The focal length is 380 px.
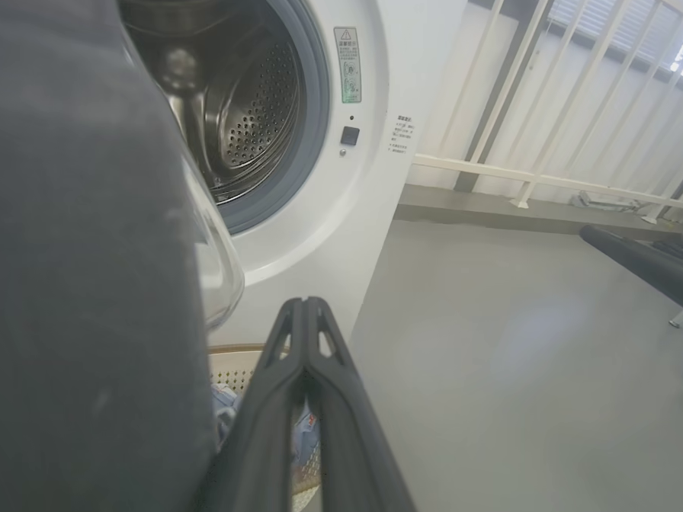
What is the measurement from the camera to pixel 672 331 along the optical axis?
46.27 inches

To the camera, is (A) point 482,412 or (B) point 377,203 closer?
(B) point 377,203

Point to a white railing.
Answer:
[551,89]

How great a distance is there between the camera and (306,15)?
1.242 feet

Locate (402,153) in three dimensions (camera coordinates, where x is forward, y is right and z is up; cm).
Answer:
(48.4, 7.6, 13.1)

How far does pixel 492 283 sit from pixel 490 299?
0.085 metres

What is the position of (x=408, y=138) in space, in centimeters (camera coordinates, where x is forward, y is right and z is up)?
(47.4, 8.3, 14.7)

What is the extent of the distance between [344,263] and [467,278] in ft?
2.384

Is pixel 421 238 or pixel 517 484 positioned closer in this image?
pixel 517 484

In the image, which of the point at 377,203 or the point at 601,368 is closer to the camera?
the point at 377,203

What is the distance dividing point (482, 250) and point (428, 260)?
0.259 metres

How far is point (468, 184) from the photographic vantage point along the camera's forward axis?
162.6 cm

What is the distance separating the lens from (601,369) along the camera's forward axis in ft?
3.130

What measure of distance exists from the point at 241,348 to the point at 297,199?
0.242 m

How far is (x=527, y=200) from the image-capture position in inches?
65.88

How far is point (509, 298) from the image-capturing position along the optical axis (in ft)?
3.700

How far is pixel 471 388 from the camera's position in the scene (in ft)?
2.621

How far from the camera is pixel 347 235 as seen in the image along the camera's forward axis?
53.4cm
